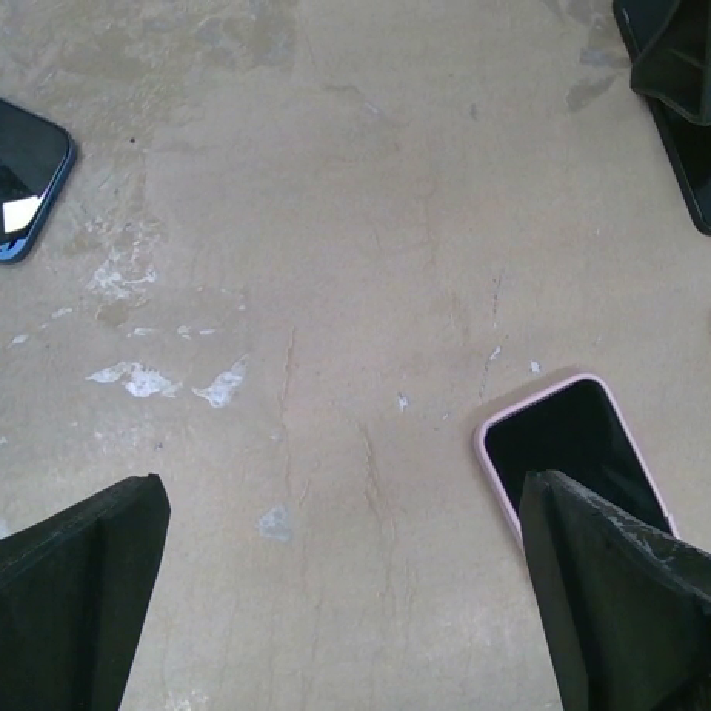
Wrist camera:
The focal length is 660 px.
To center the gripper on the pink-cased phone, go left or right? right
What distance along the pointing axis separates the jaws from the pink-cased phone in cm? 13.3cm
